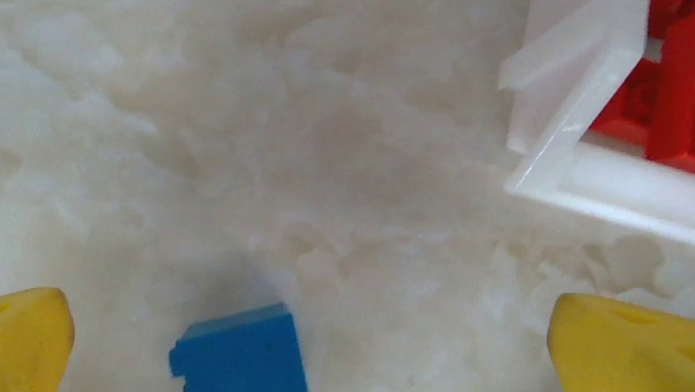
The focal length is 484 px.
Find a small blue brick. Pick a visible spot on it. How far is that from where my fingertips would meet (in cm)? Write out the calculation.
Where the fingertips would meet: pixel (310, 316), depth ≈ 9.4 cm
Small blue brick: pixel (241, 371), depth ≈ 15.7 cm
Forward = object depth - fingertip depth = 15.7 - 9.4 = 6.3 cm
Right of the fingertips ≈ -2.2 cm
Down from the fingertips ≈ 4.2 cm
Distance = sqrt(forward^2 + right^2 + down^2) = sqrt(6.3^2 + (-2.2)^2 + 4.2^2) = 7.9 cm
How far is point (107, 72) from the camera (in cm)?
20.3
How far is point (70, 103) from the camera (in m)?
0.199
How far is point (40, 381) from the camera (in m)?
0.085
